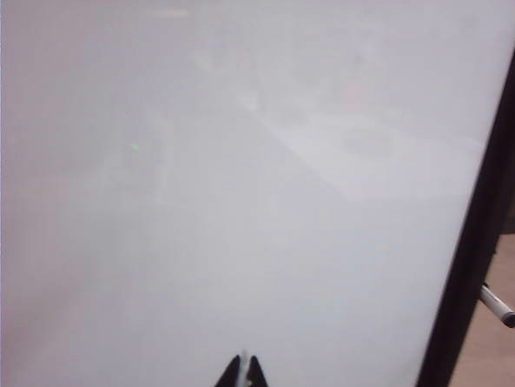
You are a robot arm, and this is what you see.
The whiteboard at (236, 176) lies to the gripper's left.
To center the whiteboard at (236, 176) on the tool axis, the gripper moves 34 mm to the left and 65 mm down.
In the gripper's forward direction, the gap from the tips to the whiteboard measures 225 mm.
